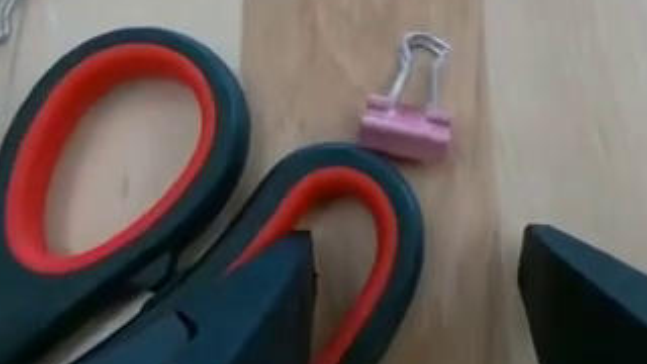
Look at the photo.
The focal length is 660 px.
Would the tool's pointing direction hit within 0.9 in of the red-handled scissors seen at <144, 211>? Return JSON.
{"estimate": false}
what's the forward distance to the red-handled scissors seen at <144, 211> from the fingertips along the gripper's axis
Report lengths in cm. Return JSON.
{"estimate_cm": 0.8}
